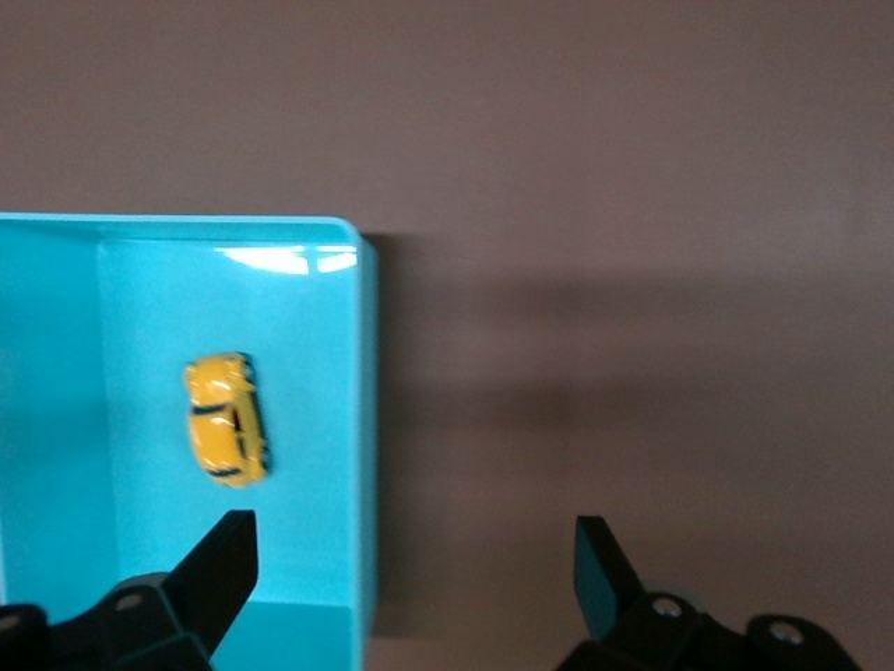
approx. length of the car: 10.3 cm.
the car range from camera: 39.8 cm.
